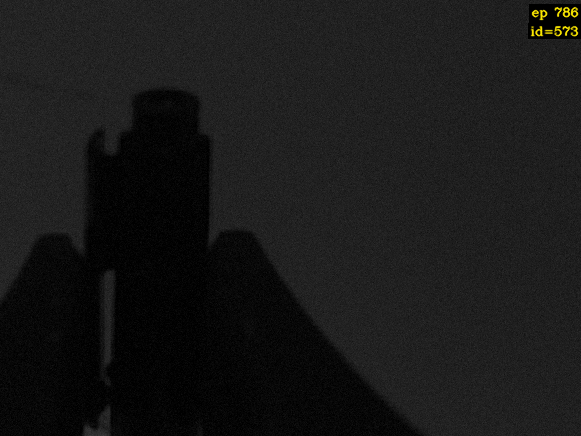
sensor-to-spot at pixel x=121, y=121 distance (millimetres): 334
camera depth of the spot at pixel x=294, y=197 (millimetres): 324
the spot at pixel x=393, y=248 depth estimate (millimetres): 319
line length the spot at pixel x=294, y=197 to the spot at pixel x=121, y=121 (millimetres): 65
